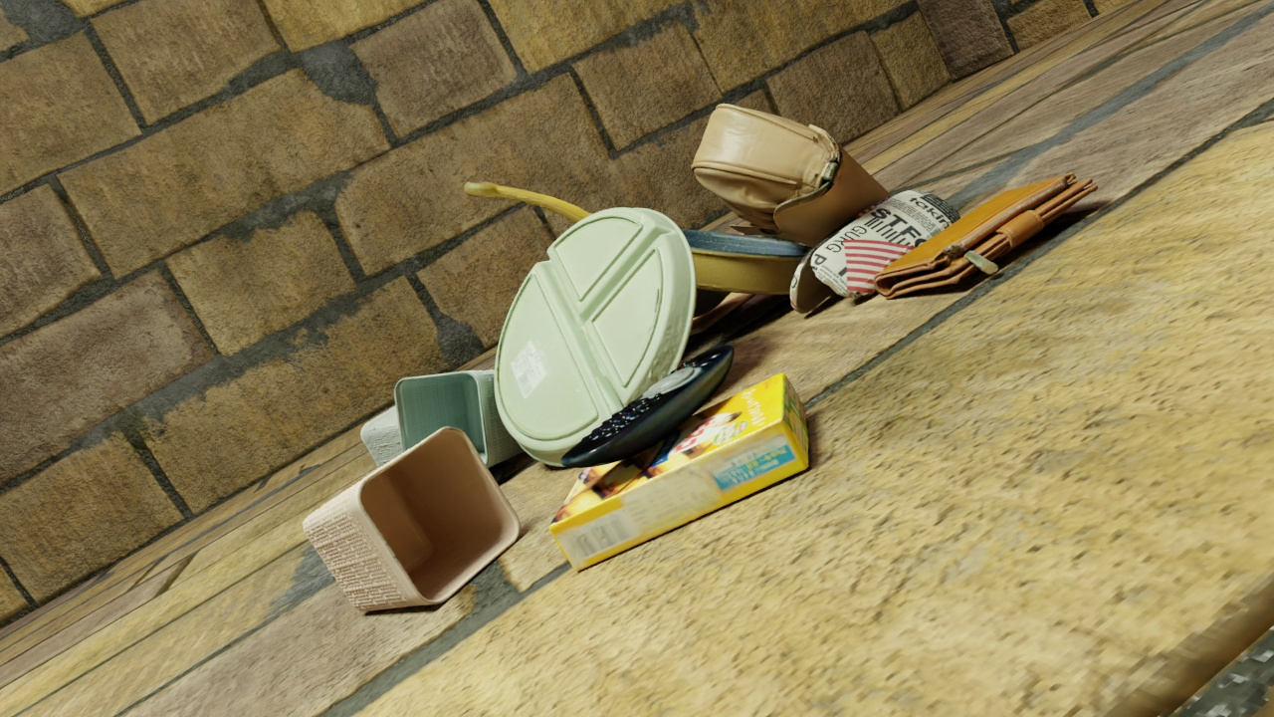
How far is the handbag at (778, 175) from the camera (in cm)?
84.7
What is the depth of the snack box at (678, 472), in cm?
50.4
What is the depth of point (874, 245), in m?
0.76
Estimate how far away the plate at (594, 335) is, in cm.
75.5
